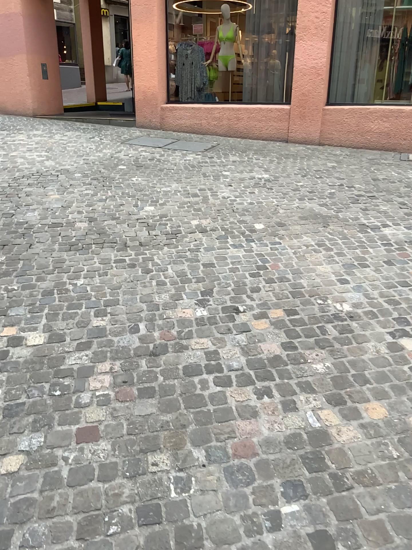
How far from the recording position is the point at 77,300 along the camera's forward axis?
2.84 meters

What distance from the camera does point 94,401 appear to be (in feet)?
6.77

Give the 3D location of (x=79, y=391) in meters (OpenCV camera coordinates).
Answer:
(-0.58, 0.57, 2.12)

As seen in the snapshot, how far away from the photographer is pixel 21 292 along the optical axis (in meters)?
2.94

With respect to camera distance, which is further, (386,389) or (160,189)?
(160,189)

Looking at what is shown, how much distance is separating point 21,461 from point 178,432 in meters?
0.62

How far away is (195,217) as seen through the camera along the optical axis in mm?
4188

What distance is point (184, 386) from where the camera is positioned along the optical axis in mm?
2150

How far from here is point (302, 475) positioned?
171 cm

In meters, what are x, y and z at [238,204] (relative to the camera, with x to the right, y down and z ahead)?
(0.33, -0.64, 4.50)

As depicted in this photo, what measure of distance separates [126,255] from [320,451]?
2109mm

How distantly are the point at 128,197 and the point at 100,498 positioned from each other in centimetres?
341

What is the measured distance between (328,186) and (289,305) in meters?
2.59

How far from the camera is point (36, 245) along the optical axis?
361cm

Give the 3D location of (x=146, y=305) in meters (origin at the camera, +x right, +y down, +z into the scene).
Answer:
(-0.36, 0.22, 2.80)

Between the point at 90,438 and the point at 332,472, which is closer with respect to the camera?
the point at 332,472

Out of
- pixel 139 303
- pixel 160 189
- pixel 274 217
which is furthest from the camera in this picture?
pixel 160 189

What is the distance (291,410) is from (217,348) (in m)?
0.56

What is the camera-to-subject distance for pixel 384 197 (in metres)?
4.69

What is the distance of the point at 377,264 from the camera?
3.33 meters

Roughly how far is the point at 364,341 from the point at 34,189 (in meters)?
3.73

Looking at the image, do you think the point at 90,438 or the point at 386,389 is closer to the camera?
the point at 90,438

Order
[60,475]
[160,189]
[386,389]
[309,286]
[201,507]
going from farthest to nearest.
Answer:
1. [160,189]
2. [309,286]
3. [386,389]
4. [60,475]
5. [201,507]
